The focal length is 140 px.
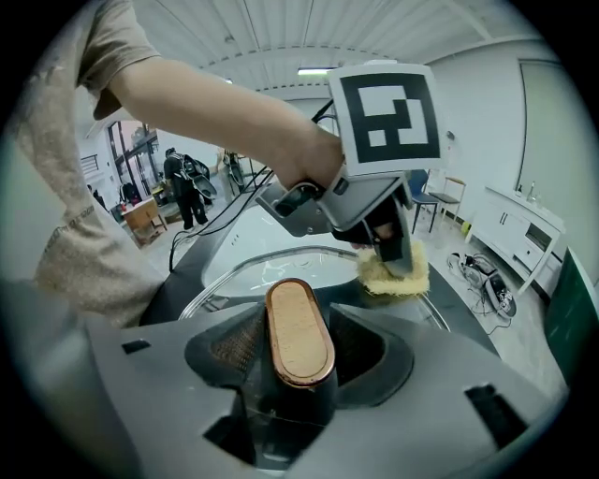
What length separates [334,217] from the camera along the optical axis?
0.113m

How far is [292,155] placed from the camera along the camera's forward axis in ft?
0.374

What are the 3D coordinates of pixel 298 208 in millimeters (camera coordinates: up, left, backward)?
(27, 1, -132)

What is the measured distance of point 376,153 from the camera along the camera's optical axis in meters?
0.085

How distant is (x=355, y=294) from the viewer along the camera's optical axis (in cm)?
16.9

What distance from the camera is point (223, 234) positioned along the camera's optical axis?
36.6 centimetres

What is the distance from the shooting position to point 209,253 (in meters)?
0.289

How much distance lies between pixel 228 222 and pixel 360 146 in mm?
437

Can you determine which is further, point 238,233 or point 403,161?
point 238,233

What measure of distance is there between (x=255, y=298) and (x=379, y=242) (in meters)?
0.162

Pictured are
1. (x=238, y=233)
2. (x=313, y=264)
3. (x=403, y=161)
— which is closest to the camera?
(x=403, y=161)

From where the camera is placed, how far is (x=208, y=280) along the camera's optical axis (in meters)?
0.216

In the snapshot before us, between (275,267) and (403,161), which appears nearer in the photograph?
(403,161)

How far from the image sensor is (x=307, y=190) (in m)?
0.124

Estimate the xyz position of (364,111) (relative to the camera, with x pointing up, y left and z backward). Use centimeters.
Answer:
(8.8, -4.6, -7.4)
